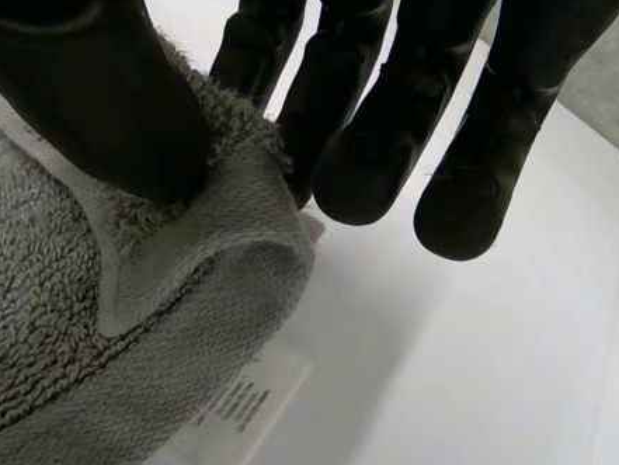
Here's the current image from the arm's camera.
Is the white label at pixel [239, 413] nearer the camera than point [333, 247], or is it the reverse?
The white label at pixel [239, 413].
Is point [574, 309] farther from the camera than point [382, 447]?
Yes.
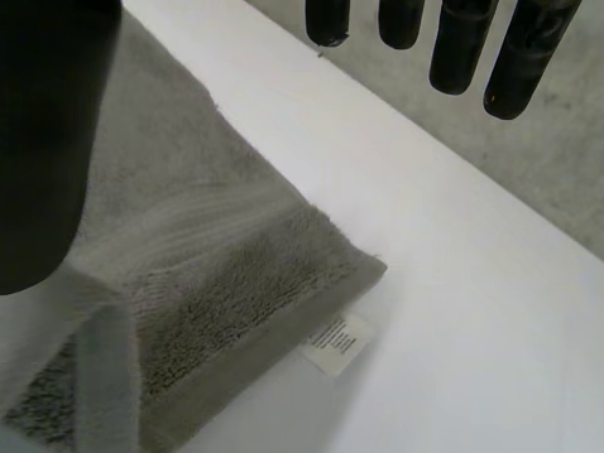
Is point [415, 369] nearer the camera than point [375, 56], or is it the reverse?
Point [415, 369].
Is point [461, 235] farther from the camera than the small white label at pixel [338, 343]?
Yes.
